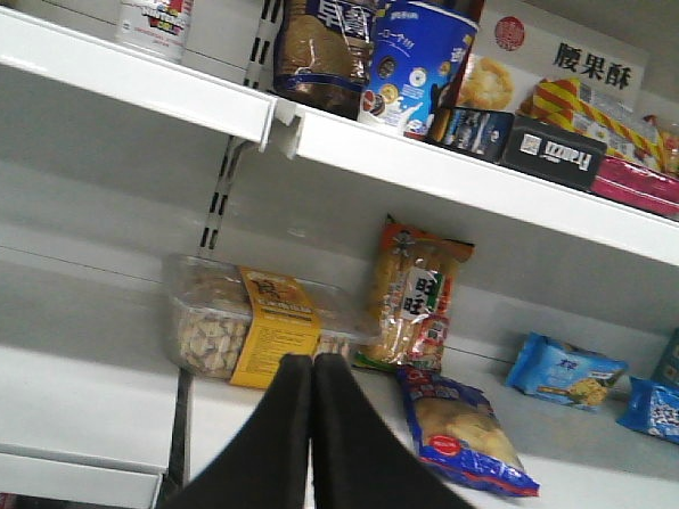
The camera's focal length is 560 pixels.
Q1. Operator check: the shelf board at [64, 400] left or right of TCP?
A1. left

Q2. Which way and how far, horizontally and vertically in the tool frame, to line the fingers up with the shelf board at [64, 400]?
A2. left: 213 millimetres; down: 220 millimetres

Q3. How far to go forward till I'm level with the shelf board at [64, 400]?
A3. 310 millimetres

